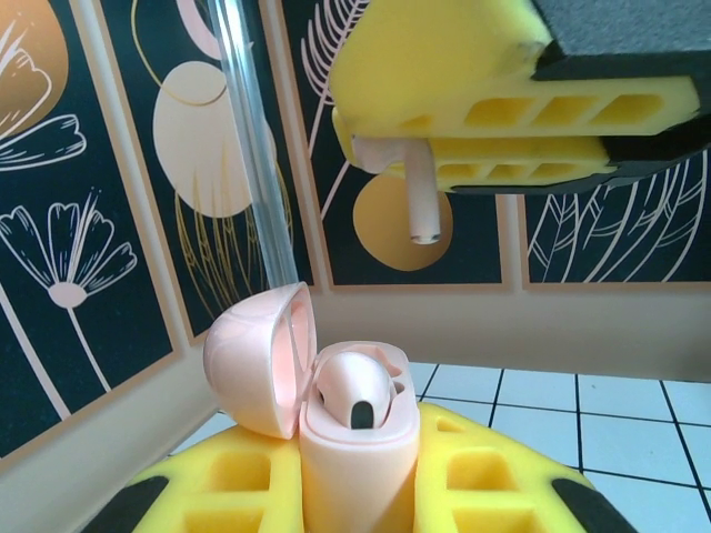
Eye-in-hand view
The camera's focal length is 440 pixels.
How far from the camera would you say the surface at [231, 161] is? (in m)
0.770
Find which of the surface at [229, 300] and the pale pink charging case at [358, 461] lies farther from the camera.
surface at [229, 300]
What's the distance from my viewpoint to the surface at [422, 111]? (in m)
0.076
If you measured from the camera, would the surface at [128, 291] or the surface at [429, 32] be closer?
surface at [429, 32]
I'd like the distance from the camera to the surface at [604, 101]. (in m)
0.073
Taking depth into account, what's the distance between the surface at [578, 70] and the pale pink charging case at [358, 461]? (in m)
0.066
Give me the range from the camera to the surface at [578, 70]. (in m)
0.065
